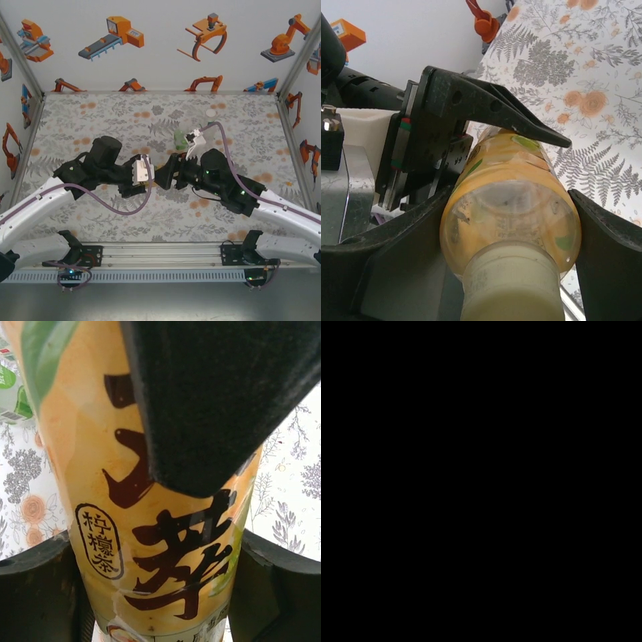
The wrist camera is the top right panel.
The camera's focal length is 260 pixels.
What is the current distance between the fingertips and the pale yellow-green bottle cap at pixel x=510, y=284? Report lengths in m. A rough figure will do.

0.07

